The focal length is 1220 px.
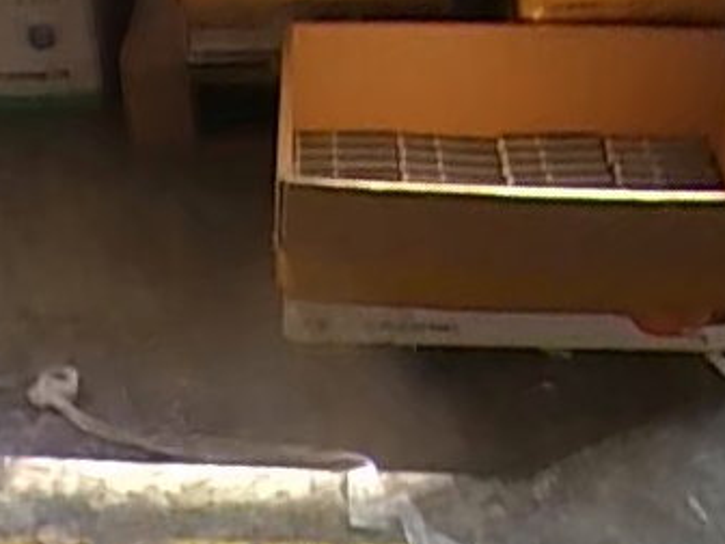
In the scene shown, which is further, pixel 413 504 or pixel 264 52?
pixel 264 52

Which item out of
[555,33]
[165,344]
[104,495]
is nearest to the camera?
[104,495]

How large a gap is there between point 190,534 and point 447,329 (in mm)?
384

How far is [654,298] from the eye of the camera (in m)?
1.35

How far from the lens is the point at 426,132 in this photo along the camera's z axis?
62.73 inches

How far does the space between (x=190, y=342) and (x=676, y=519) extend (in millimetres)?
548

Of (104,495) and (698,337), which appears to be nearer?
(104,495)

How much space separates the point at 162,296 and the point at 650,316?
1.893 ft

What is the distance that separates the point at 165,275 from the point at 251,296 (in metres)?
0.13

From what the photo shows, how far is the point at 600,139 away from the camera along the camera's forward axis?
159.9 centimetres

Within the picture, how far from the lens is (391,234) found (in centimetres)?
131.6

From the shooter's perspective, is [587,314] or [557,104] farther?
[557,104]

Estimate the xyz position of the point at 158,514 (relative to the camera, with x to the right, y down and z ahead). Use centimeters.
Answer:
(-20.6, 24.5, 122.0)

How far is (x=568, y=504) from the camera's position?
1.26 m

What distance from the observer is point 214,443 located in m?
1.29

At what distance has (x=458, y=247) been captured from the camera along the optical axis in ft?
4.32

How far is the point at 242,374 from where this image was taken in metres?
1.33

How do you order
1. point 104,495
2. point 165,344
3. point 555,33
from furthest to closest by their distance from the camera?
point 555,33 > point 165,344 > point 104,495

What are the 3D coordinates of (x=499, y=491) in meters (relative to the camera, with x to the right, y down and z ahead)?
(0.142, 0.227, 1.263)

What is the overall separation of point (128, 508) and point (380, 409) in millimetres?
297

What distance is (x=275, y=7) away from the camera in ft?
5.04

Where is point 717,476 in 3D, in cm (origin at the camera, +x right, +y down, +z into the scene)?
(37.4, 21.5, 129.4)

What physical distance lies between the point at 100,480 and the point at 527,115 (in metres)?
0.73
